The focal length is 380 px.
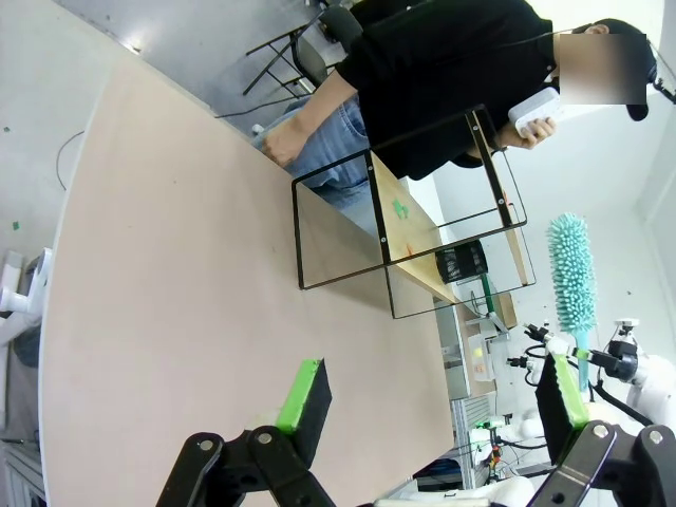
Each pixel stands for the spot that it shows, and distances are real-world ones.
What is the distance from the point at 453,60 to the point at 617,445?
877mm

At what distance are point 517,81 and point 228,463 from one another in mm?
938

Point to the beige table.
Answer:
(179, 265)

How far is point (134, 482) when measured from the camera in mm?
333

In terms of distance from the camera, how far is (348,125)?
893 millimetres

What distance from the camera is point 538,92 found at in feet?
2.55

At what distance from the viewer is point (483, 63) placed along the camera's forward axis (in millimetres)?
744

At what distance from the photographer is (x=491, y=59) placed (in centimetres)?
73.5

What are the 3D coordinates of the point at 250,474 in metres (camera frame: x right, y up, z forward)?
(-0.022, -0.059, 0.093)

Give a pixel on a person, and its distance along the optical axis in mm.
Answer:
(444, 62), 769 mm

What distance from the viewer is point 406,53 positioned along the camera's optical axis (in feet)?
2.46

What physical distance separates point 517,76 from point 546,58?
0.10 m

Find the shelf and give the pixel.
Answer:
[404,214]

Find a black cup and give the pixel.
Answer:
[461, 259]

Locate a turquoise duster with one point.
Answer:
(574, 269)

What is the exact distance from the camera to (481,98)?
2.617 ft

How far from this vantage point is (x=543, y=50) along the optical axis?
0.70 m

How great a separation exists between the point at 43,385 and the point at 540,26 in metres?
1.10

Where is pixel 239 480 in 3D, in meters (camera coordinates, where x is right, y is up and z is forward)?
(-0.025, -0.061, 0.094)
